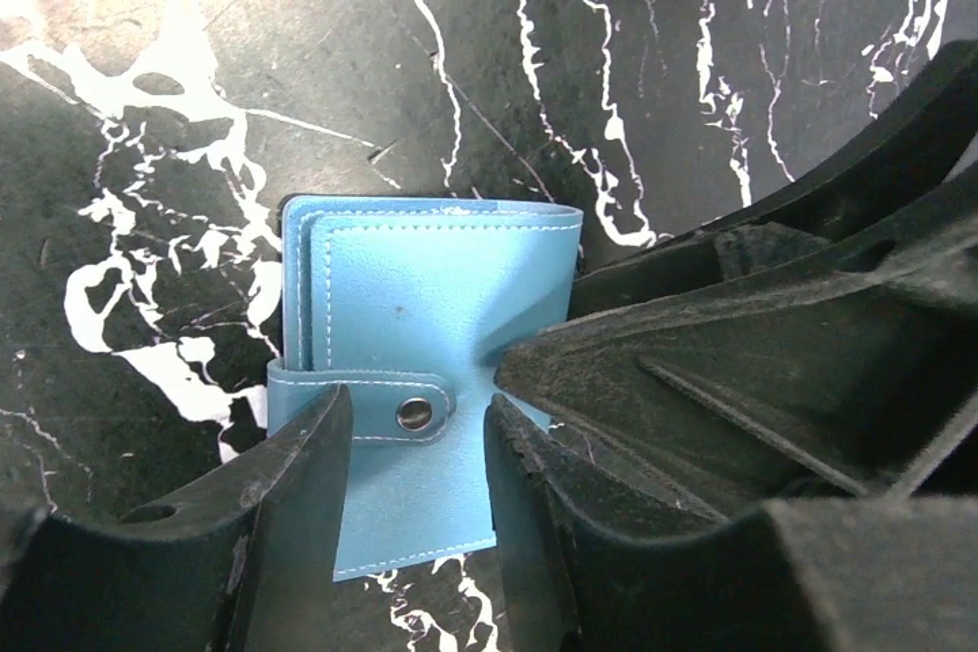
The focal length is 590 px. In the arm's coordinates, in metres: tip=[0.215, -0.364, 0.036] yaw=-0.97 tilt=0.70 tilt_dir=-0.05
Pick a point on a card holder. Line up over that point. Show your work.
Card holder: pixel (429, 279)
Going straight down, the gripper lands at: (405, 395)
Offset right in the image ≈ 0.006 m
Offset up in the image ≈ 0.031 m
Image right, in the arm's axes = (cos(yaw), sin(yaw)) = (cos(-0.97), sin(-0.97)) = (0.565, -0.825)
Image up, in the arm's axes = (-sin(yaw), cos(yaw)) = (0.825, 0.565)
Move = offset right × image right + offset up × image up = 0.006 × (0.565, -0.825) + 0.031 × (0.825, 0.565) = (0.029, 0.013) m
New position = tip + move = (0.215, -0.364) + (0.029, 0.013) = (0.244, -0.351) m
Distance to move = √(0.029² + 0.013²) = 0.032 m
Already lined up (within 0.02 m)? 0.032 ≥ 0.02, so no
